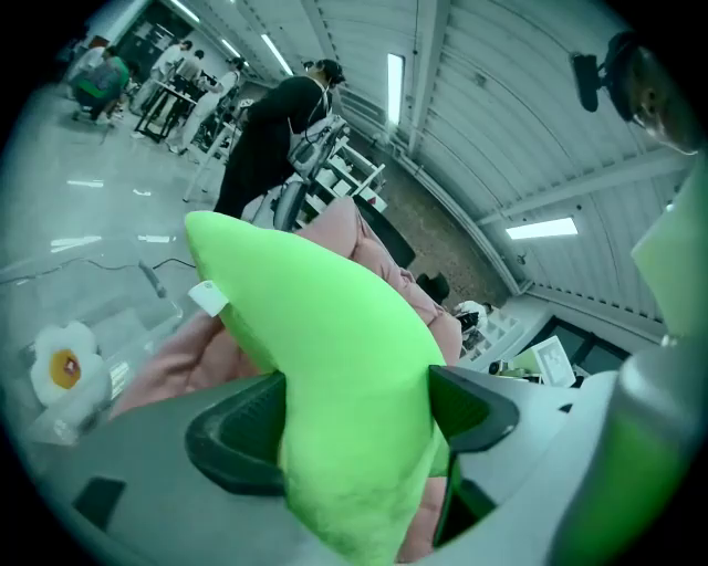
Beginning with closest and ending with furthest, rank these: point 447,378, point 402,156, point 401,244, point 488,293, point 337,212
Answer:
point 447,378
point 337,212
point 401,244
point 402,156
point 488,293

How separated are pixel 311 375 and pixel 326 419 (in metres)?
0.027

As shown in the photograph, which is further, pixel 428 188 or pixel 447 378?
pixel 428 188

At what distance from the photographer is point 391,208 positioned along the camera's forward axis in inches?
124.69

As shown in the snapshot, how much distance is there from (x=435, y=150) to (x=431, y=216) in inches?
48.67

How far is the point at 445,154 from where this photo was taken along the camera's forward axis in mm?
2145

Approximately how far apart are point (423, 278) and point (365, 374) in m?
1.535

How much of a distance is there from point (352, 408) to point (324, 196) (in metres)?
3.569

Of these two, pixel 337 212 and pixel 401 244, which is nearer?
pixel 337 212

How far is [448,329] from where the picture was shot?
538 millimetres

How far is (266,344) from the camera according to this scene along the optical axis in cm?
8.8

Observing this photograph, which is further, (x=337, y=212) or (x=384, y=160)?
(x=384, y=160)

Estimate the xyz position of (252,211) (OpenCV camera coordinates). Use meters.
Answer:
(-1.489, -1.073, 2.047)

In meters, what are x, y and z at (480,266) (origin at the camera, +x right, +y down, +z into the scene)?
(2.605, -0.410, 3.035)

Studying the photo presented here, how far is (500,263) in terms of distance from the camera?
8.643ft

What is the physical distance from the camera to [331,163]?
2.673 m

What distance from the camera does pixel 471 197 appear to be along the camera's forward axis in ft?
8.119

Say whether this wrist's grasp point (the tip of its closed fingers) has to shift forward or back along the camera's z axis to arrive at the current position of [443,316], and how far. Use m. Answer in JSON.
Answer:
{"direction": "forward", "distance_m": 0.459}

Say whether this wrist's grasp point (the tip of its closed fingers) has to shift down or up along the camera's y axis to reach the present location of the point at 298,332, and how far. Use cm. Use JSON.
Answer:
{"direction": "up", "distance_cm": 2.7}

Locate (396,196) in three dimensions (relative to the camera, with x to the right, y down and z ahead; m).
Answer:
(0.808, -1.839, 3.104)

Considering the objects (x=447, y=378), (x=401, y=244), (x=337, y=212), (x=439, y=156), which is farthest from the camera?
(x=439, y=156)

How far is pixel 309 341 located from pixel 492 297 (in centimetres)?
423.7

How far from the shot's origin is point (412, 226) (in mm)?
3162

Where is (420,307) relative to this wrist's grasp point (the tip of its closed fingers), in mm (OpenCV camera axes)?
(197, 16, 403)

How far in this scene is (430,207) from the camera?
3032 millimetres

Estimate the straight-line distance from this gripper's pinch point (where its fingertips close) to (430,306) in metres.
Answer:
0.492

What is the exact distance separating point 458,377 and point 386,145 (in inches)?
155.76
